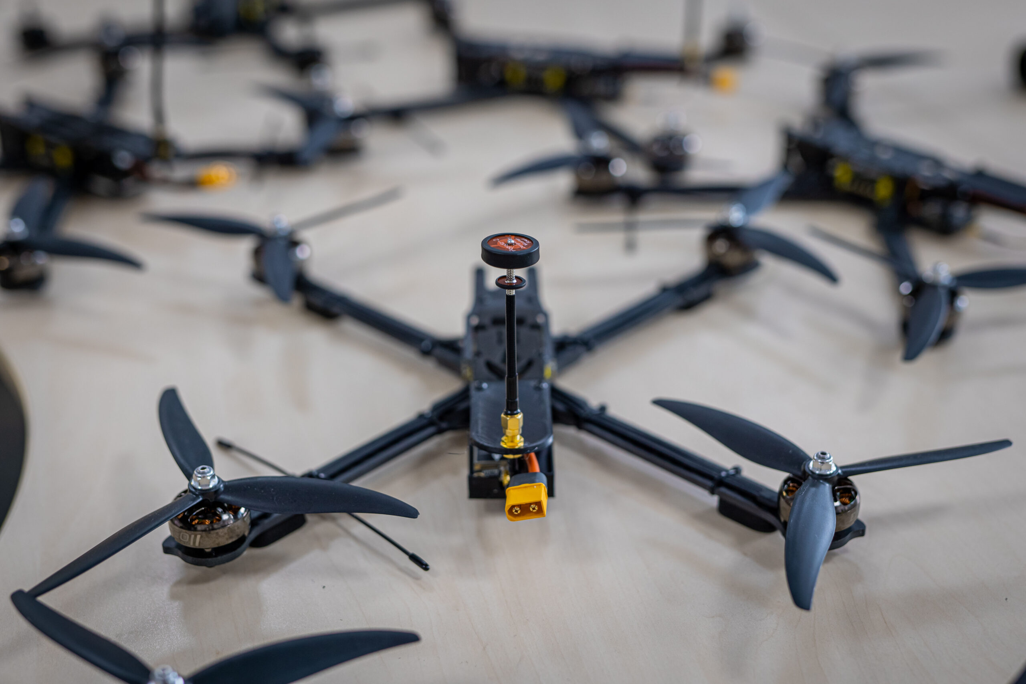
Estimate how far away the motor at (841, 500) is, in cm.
60.1
